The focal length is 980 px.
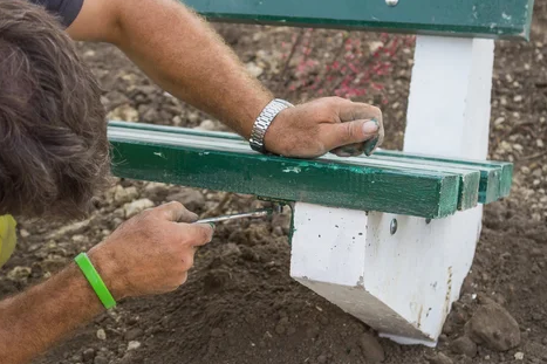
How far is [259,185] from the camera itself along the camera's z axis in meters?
2.09

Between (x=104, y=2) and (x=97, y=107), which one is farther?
(x=104, y=2)

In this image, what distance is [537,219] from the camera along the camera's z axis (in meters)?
3.09

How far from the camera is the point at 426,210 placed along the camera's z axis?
6.32 feet

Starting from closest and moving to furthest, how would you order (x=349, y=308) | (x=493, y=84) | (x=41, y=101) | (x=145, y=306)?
1. (x=41, y=101)
2. (x=349, y=308)
3. (x=145, y=306)
4. (x=493, y=84)

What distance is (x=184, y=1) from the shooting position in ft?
9.48

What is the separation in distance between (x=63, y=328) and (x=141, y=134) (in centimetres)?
63

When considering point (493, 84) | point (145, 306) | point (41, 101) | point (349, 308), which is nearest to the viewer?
point (41, 101)

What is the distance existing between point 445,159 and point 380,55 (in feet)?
4.52

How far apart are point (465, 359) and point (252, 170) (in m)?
0.81

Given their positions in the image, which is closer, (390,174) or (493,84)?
(390,174)

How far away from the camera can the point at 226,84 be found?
2.41 meters

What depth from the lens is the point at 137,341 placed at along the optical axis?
264cm

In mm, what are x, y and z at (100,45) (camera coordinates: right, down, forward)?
(-768, -607, 4356)

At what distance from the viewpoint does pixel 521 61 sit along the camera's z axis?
3.82 metres

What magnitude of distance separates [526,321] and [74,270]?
1.27 meters

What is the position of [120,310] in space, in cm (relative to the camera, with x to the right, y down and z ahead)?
(-44, 37, 279)

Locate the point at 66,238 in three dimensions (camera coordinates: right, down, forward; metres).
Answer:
(-0.68, 0.18, 3.22)

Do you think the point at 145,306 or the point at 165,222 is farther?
the point at 145,306

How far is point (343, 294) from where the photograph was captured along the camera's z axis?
2.15m

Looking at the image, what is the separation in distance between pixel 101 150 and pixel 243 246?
0.98 metres

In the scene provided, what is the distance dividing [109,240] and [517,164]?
1.84m

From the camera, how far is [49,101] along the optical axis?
5.95 feet
